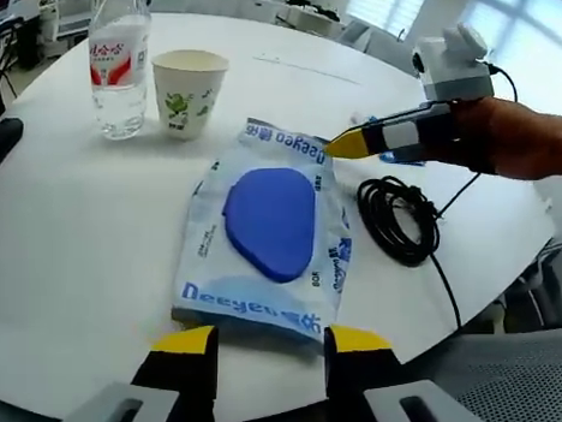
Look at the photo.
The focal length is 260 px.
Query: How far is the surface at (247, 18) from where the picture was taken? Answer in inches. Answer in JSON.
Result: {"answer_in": 93.2}
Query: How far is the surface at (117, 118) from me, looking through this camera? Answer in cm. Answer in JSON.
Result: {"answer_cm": 19.3}
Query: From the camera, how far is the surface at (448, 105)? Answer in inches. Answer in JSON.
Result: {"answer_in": 6.7}
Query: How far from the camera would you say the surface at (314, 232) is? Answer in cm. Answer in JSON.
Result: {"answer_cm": 20.2}
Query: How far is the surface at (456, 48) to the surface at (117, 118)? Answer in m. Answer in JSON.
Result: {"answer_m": 0.309}
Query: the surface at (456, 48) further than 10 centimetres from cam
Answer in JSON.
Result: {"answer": true}
